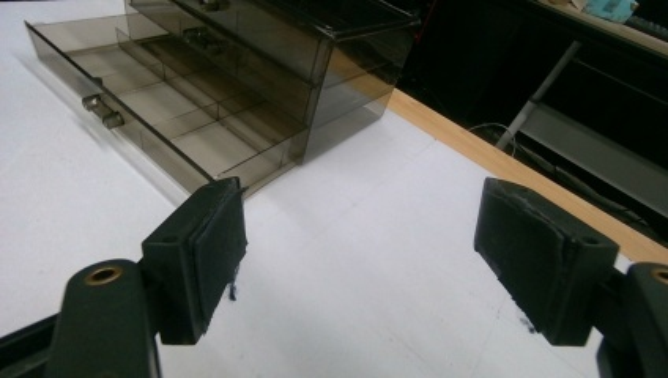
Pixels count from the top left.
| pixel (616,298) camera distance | 7 centimeters |
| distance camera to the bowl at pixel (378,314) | no bowl visible |
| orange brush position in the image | not visible |
